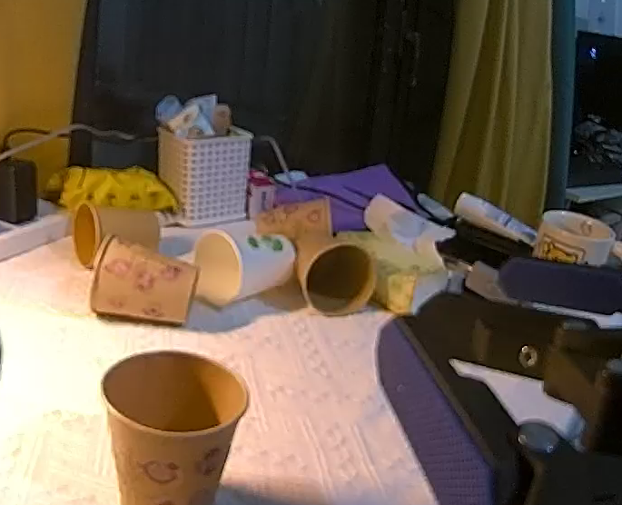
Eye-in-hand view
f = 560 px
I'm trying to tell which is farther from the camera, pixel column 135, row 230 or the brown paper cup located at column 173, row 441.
That's pixel column 135, row 230.
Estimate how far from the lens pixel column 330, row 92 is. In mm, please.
About 1323 millimeters from the camera.
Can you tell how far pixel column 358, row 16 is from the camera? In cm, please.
It's 124.6 centimeters away.
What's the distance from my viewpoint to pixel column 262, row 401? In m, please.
Approximately 0.399 meters.
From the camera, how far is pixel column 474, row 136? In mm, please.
It's roughly 1237 millimeters from the lens.
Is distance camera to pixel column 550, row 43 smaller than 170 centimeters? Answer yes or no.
Yes.
